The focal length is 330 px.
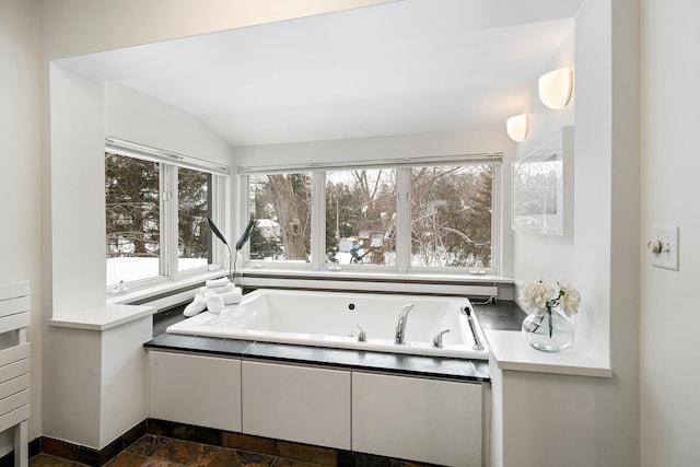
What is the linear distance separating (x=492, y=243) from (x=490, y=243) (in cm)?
2

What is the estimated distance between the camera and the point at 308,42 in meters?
1.45

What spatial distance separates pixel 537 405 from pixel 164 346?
1.78 metres

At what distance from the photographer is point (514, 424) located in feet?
3.75

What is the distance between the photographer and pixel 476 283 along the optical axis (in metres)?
2.73

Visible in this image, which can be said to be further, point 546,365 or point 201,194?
point 201,194

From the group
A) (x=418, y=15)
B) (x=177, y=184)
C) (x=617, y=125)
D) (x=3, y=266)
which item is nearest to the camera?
(x=617, y=125)

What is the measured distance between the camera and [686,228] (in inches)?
32.5

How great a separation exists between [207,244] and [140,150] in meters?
1.11

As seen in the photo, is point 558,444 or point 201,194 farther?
point 201,194

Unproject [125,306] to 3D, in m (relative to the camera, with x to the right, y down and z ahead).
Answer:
(-1.28, 0.42, 1.87)

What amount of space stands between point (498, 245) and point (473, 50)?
1579mm

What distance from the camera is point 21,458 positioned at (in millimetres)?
1495

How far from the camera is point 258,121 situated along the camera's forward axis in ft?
9.40

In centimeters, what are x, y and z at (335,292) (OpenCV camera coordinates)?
(-13, 52, 291)

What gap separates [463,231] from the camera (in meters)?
2.88

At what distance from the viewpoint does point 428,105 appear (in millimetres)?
2486

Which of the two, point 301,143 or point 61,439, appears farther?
point 301,143

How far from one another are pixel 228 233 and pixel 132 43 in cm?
203

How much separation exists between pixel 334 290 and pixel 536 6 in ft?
7.86

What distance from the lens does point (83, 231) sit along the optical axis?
176 cm

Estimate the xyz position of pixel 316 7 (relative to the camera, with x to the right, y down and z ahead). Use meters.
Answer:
(-0.13, -0.87, 1.27)

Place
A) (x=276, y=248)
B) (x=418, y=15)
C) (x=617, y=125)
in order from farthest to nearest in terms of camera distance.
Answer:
(x=276, y=248) → (x=418, y=15) → (x=617, y=125)
